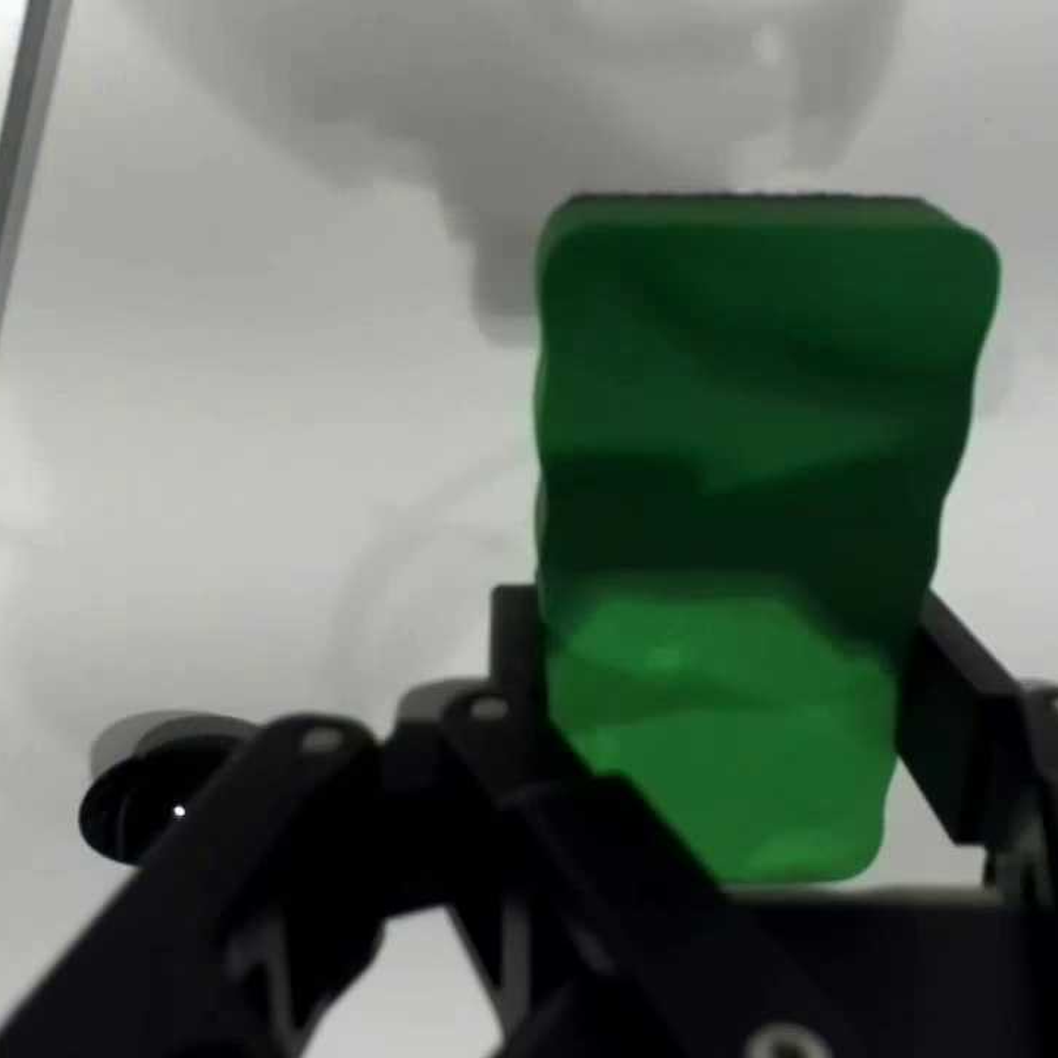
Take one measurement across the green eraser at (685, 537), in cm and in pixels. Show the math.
Real span ~ 5.4 cm
Edge pixels: (539, 534), (938, 544)
Apparent span = sqrt((938 - 539)**2 + (544 - 534)**2) = 399 px
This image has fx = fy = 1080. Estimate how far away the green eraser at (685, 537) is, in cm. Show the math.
Depth = focal length * real span / apparent span = 1080 * 5.4 / 399 = 14.6 cm
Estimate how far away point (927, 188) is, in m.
0.27
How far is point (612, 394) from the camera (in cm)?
13.7
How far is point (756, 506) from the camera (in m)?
0.14
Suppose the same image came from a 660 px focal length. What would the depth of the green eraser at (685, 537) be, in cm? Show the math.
Depth = focal length * real span / apparent span = 660 * 5.4 / 399 = 8.9 cm
